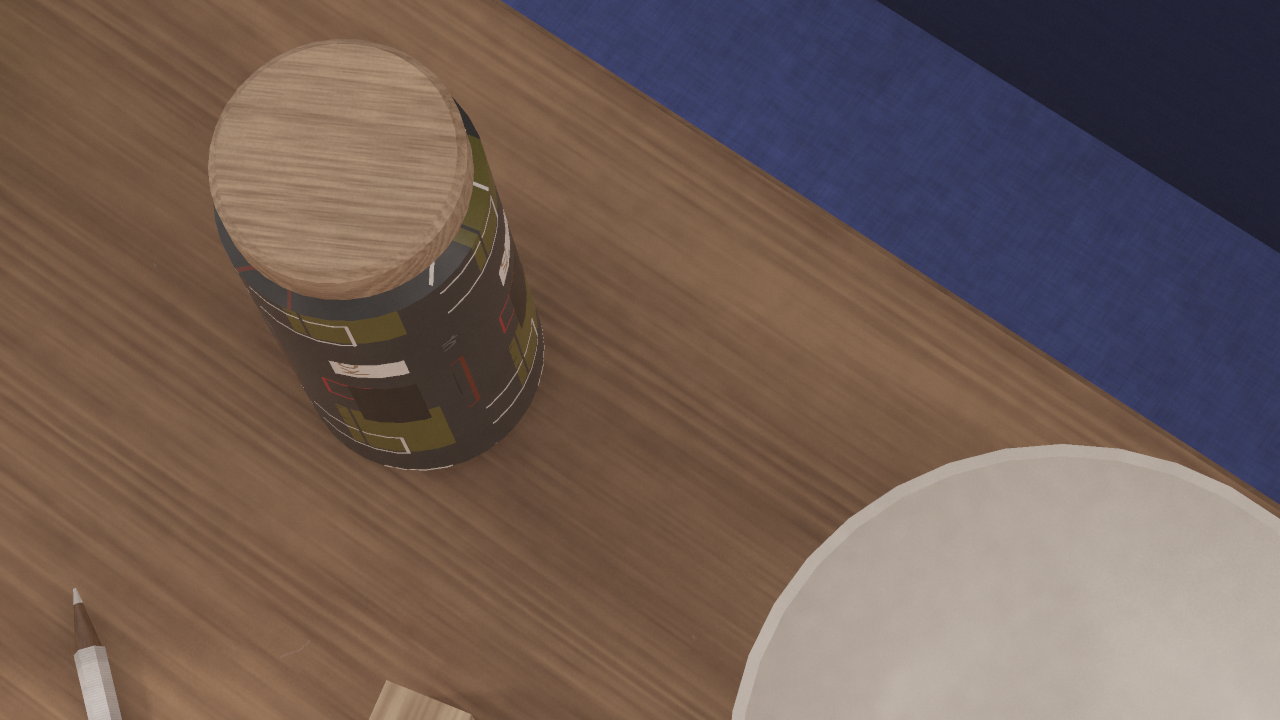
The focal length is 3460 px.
Distance of the jar at (378,251) from the lens?
~73.5 cm
Distance of pixel (1278,673) from the lens?
~81.9 cm
Distance of pixel (247,166) from the lens?
~74.3 cm
Distance of pixel (1202,558) from the lens?
~82.1 cm
Distance of pixel (403,703) from the lens?
~83.0 cm
